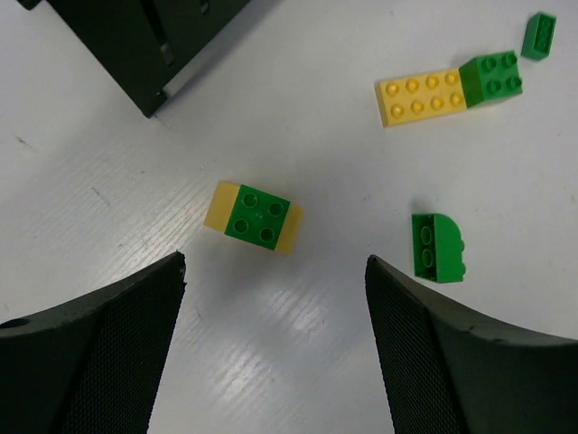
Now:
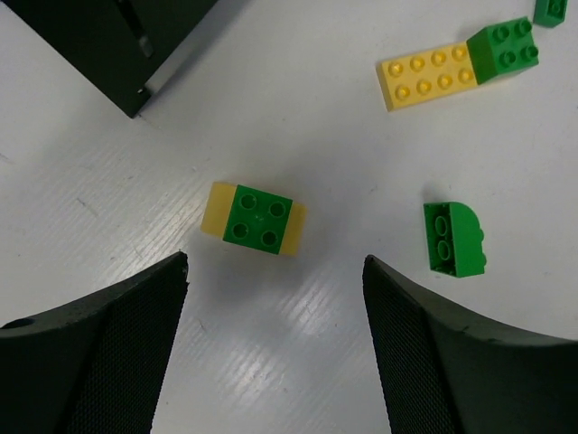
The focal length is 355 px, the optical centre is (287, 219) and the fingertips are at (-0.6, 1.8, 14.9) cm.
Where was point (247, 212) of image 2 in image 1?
[248, 209]
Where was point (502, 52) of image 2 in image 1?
[489, 81]
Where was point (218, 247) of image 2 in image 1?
[218, 240]
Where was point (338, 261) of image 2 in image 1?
[329, 261]
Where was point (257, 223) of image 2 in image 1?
[256, 220]
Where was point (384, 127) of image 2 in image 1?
[379, 142]
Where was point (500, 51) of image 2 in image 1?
[488, 79]
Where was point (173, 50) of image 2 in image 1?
[191, 58]
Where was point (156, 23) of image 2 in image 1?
[178, 32]
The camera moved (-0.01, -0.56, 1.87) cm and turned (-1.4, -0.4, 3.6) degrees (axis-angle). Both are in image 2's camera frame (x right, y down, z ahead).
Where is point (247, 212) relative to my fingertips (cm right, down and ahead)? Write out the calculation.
Same point in image 1: (248, 209)
Lens distortion: small
Corrected for the turn = (248, 209) rotated by (1.4, 0.4, -3.6) degrees = (250, 203)
Parallax in y = 203 − 212 = -9 px, too small to triangulate
Estimated depth ≈ 19.0 cm
Right of the camera = (x − centre x) × depth ÷ focal length = (247 − 287) × 19.0 ÷ 355 = -2.1 cm
Down from the camera = (y − centre y) × depth ÷ focal length = (212 − 219) × 19.0 ÷ 355 = -0.4 cm
Offset = (right, down, depth) − fingertips = (-2.1, -0.4, 19.0) − (-0.6, 1.8, 14.9) = (-1.5, -2.2, 4.1) cm
If I closed now, would that point be between the fingertips? no
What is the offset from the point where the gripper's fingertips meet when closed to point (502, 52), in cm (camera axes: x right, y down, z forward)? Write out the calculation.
Same point in image 1: (489, 81)
Lens distortion: small
Corrected for the turn = (489, 81) rotated by (1.4, 0.4, -3.6) degrees = (485, 58)
Parallax in x = 485 − 502 = -17 px
Pixels from centre = 485 − 287 = 198 px
Depth = (focal length × move right − pixels from centre × move ahead) ÷ parallax = (355 × (-0.01) − 198 × 1.87) ÷ (-17) = (-3.55 − 370.26) ÷ (-17) = -373.81 ÷ (-17) = 22.0 cm
Right of the camera ≈ 13.5 cm
Down from the camera ≈ -10.5 cm
Offset = (right, down, depth) − fingertips = (13.5, -10.5, 22.0) − (-0.6, 1.8, 14.9) = (14.1, -12.3, 7.1) cm
If I closed now, would that point be between the fingertips? no
